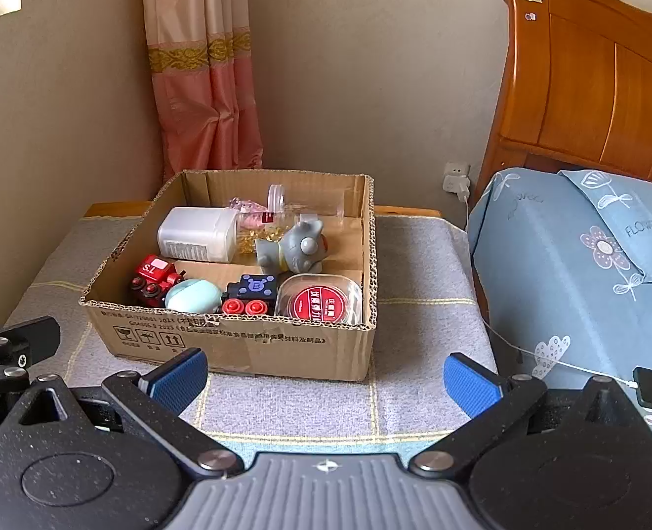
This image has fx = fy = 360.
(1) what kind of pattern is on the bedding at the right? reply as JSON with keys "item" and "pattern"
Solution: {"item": "bedding", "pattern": "floral"}
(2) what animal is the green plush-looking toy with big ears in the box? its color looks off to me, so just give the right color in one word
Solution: Grey
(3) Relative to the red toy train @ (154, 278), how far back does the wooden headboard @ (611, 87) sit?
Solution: About 0.399 meters.
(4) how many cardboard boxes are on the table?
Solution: just one
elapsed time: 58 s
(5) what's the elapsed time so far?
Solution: The elapsed time is 58 s.
